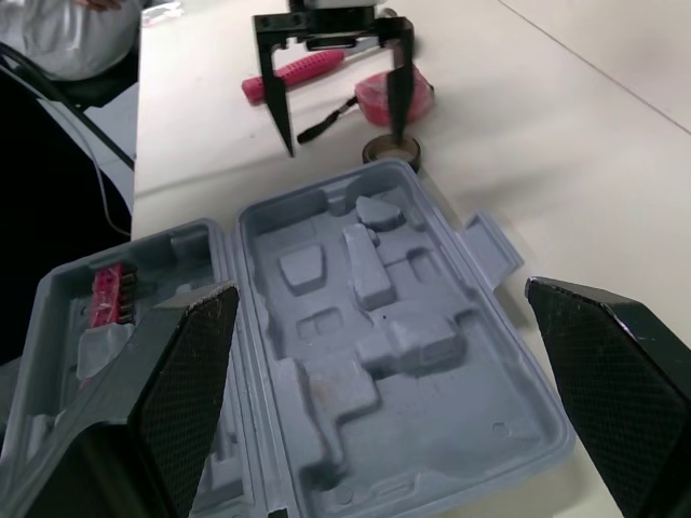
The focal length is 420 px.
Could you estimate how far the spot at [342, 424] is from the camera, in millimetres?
196

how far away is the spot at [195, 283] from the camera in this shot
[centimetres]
26.0

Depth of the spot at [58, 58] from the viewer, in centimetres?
104.5

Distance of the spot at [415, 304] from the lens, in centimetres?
22.6

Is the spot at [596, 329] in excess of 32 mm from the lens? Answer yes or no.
yes

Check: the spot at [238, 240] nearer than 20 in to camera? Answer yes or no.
yes

